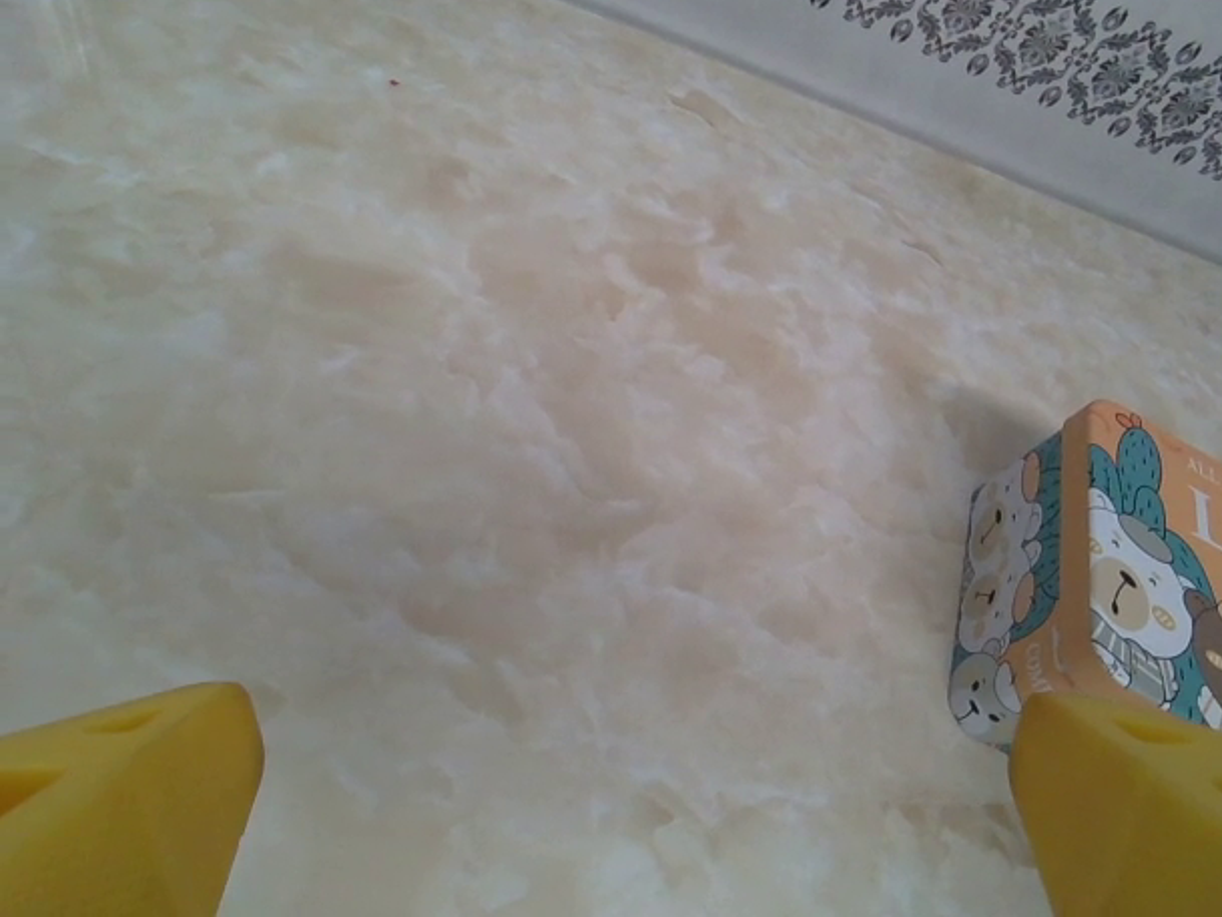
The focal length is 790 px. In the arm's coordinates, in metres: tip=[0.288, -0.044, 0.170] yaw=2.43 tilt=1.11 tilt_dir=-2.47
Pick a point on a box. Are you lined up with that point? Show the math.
Box: at (1126, 556)
Spot straight below the gripper: (428, 883)
Offset right in the image ~ 0.209 m
Offset up in the image ~ 0.099 m
Image right, in the arm's axes = (cos(yaw), sin(yaw)) = (cos(2.43), sin(2.43)) = (-0.757, 0.653)
Image up, in the arm's axes = (-sin(yaw), cos(yaw)) = (-0.653, -0.757)
Move = offset right * image right + offset up * image up = 0.209 * (-0.757, 0.653) + 0.099 * (-0.653, -0.757) = (-0.223, 0.062) m
Target = tip + move = (0.288, -0.044) + (-0.223, 0.062) = (0.065, 0.018) m
Length of the move = sqrt((-0.223)**2 + 0.062**2) = 0.231 m
Lined up (within 0.02 m)? 0.231 >= 0.02, so no
